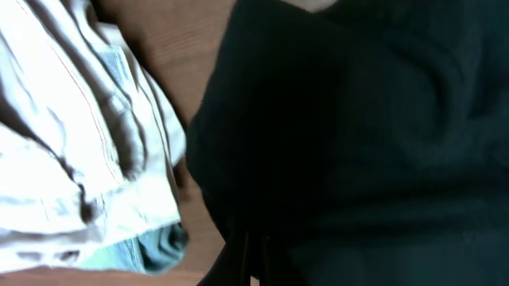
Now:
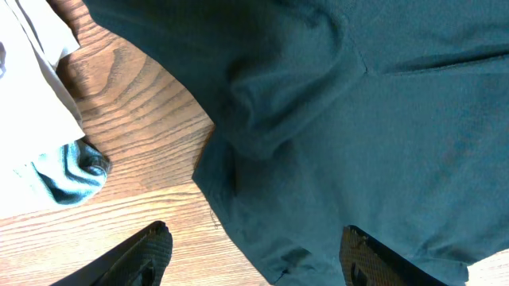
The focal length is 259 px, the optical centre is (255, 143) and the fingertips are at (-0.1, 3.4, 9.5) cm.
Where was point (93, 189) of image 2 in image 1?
[172, 262]
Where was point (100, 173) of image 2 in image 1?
[181, 248]
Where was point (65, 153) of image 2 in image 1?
[161, 230]
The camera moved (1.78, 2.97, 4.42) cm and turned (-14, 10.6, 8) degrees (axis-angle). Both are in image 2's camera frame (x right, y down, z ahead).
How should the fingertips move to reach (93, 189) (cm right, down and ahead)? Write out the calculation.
Match in image 1: (172, 262)
Lens distortion: small
With the camera's turn undone = (172, 262) rotated by (14, -10.6, -8) degrees = (138, 211)
Disparity in x = 138 - 93 = 45 px
Pixels from centre = 138 - 255 = -117 px
Depth = (focal length * move right - pixels from centre * move ahead) / disparity = (259 * 1.78 - (-117) * 4.42) / 45 = (461.02 - (-517.14)) / 45 = 978.16 / 45 = 21.7 cm
Right of the camera = (x - centre x) * depth / focal length = (93 - 255) * 21.7 / 259 = -13.6 cm
Down from the camera = (y - centre y) * depth / focal length = (189 - 143) * 21.7 / 259 = 3.9 cm
From the fingertips = (right, down, depth) - fingertips = (-13.6, 3.9, 21.7) - (-0.1, 3.4, 9.5) = (-13.5, 0.5, 12.2) cm
Between the fingers? no
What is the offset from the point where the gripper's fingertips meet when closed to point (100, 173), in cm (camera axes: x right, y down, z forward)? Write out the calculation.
Match in image 1: (181, 248)
Lens distortion: small
With the camera's turn undone = (181, 248) rotated by (14, -10.6, -8) degrees = (145, 196)
Disparity in x = 145 - 100 = 45 px
Pixels from centre = 145 - 255 = -110 px
Depth = (focal length * move right - pixels from centre * move ahead) / disparity = (259 * 1.78 - (-110) * 4.42) / 45 = (461.02 - (-486.2)) / 45 = 947.22 / 45 = 21.0 cm
Right of the camera = (x - centre x) * depth / focal length = (100 - 255) * 21.0 / 259 = -12.6 cm
Down from the camera = (y - centre y) * depth / focal length = (173 - 143) * 21.0 / 259 = 2.4 cm
From the fingertips = (right, down, depth) - fingertips = (-12.6, 2.4, 21.0) - (-0.1, 3.4, 9.5) = (-12.5, -1.0, 11.5) cm
Between the fingers? no
